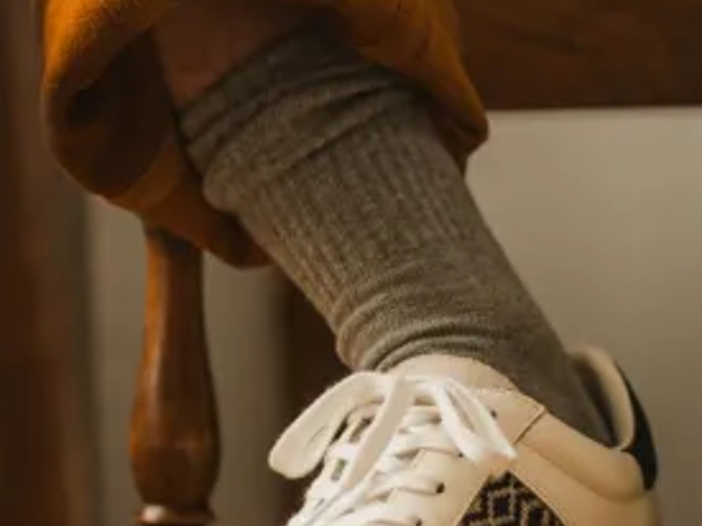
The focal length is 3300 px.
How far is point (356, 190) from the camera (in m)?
1.31
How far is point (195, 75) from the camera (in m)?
1.29
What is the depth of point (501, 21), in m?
1.56
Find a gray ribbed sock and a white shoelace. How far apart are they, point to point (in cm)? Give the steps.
Gray ribbed sock: at (371, 215), depth ~ 130.8 cm
White shoelace: at (353, 504), depth ~ 119.7 cm
Difference across the image ~ 11.3 cm
Depth difference = 130.8 - 119.7 = 11.1 cm
Total distance = sqrt(difference across the image**2 + depth difference**2) = sqrt(11.3**2 + 11.1**2) = 15.8 cm
